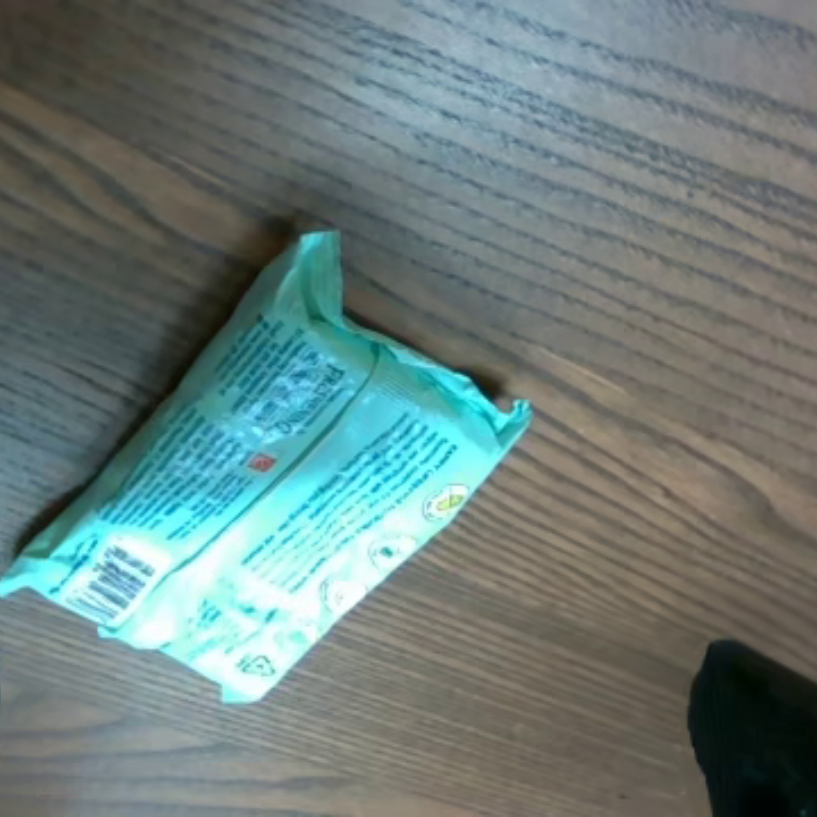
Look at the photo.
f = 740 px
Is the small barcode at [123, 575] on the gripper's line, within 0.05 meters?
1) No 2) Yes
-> 1
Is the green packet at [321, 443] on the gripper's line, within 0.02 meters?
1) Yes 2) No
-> 1
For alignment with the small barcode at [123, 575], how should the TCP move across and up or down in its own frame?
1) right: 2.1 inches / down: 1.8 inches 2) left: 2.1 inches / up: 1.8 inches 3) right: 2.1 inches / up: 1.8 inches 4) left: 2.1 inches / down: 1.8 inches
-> 4
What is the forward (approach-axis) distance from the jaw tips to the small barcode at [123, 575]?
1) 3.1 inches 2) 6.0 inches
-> 1
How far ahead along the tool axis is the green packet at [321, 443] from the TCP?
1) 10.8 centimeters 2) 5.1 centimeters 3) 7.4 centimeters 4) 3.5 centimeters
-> 3
